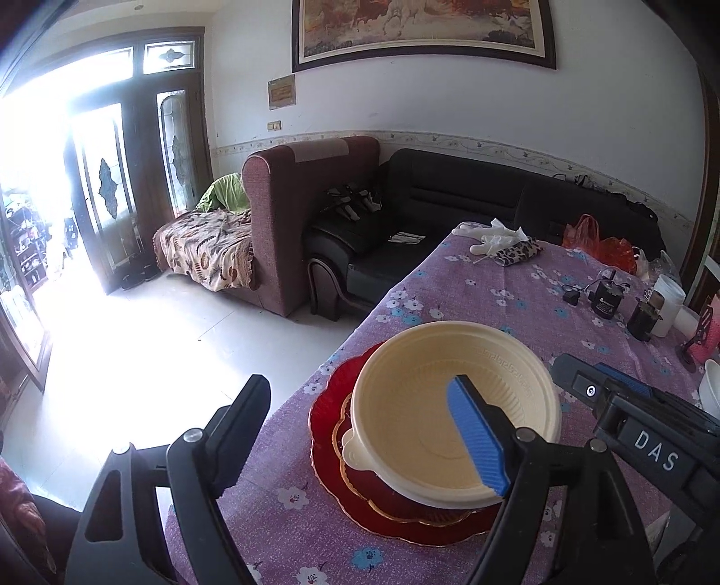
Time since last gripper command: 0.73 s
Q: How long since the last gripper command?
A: 0.73 s
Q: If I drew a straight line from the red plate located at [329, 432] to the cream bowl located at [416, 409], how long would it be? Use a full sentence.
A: Between the red plate located at [329, 432] and the cream bowl located at [416, 409], the distance is 7.7 cm.
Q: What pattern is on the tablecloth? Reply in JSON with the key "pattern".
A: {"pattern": "floral"}
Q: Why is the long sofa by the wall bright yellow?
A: The long sofa by the wall is black, not yellow.
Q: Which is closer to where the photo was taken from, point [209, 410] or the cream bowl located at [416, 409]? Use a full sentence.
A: In the depth comparison of point [209, 410] and the cream bowl located at [416, 409], the closer one is the cream bowl located at [416, 409].
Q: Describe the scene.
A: A gripper reaches over a table in a living room, where an empty cream bowl rests on a red plate. Bottles, bags and other small items sit farther along the table. Behind it are sofas, a framed picture on the wall and an open door letting in bright light.
